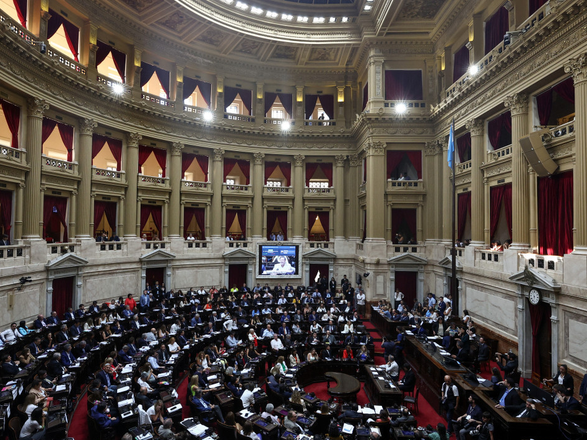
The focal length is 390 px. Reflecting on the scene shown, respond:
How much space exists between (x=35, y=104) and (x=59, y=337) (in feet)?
31.5

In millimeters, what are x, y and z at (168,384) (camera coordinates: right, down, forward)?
(-3321, 4339, 9939)

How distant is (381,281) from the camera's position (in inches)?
868

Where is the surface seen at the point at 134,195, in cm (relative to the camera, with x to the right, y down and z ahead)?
(-866, -134, 2033)

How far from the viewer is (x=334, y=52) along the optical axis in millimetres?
25267

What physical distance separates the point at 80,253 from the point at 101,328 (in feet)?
17.2

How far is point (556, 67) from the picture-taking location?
1318 centimetres

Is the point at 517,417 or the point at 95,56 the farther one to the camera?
the point at 95,56

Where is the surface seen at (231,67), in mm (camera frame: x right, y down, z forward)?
(-4086, -9986, 25027)

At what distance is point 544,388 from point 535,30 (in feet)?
37.5

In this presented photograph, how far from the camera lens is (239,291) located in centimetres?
2295

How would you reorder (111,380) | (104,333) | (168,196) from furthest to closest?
(168,196) → (104,333) → (111,380)

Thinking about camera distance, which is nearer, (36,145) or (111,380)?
(111,380)

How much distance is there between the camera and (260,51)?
24.6 meters

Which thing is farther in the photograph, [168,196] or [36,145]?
[168,196]

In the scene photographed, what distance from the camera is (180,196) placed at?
22.8m

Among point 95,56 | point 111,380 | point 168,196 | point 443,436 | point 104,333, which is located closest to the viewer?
point 443,436

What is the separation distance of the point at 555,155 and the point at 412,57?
11762mm

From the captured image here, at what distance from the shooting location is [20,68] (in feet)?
46.4

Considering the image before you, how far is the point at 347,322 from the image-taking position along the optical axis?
1670 centimetres

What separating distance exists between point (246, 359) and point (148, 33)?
18.3 metres

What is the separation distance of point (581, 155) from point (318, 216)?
53.6 feet

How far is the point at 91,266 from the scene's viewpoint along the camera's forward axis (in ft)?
57.0
